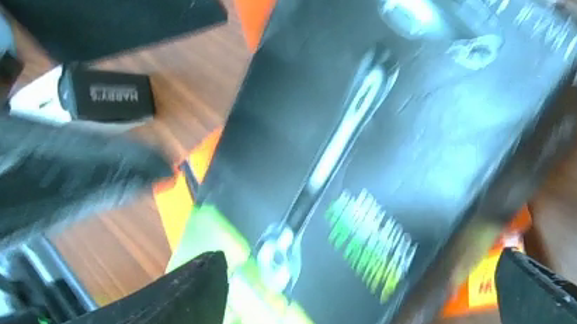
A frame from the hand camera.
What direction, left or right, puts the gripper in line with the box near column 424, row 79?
right
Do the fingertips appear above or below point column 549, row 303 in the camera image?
above
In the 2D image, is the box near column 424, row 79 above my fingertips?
yes
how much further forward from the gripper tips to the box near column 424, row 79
about 4.1 cm
